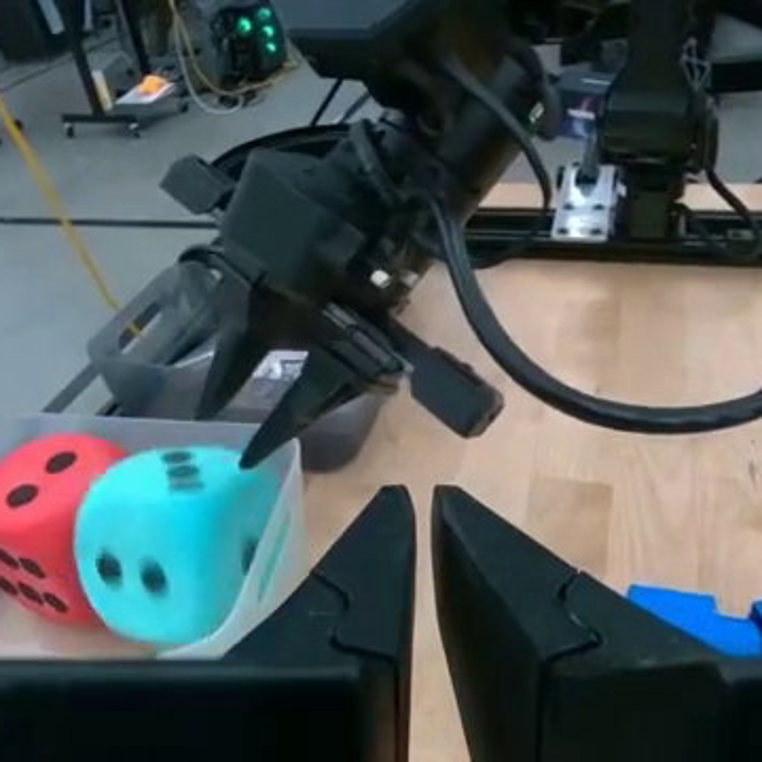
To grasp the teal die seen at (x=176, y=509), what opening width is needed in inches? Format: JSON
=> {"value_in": 3.4}
